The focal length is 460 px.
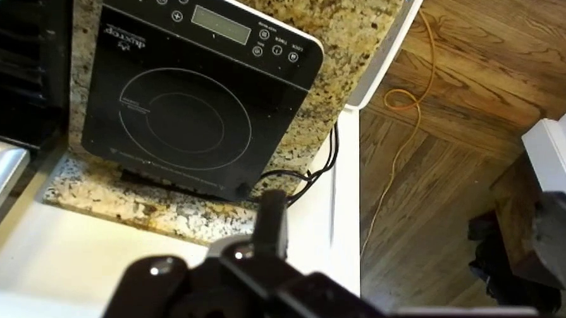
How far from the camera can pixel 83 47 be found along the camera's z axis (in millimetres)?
742

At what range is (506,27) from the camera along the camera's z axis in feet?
5.19

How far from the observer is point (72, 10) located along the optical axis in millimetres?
703

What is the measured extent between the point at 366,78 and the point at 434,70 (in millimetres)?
586

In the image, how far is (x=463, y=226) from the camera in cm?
233.7

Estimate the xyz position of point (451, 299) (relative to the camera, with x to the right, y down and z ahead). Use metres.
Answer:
(1.077, 0.901, 2.851)

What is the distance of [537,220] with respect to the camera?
0.15 meters

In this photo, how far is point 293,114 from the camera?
707 millimetres

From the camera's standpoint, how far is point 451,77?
1.74 m

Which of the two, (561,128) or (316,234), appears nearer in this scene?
(316,234)

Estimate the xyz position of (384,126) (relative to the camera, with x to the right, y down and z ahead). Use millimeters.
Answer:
(433, -137, 1940)

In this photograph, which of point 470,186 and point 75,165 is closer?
point 75,165

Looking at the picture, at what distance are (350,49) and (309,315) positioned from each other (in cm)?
64.3

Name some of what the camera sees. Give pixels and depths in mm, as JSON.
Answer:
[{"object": "black induction cooktop", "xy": [186, 94], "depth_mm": 703}]

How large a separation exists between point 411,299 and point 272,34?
8.647 feet

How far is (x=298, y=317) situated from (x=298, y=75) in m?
0.60

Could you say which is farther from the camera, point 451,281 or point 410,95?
point 451,281

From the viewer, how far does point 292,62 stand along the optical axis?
0.66 m
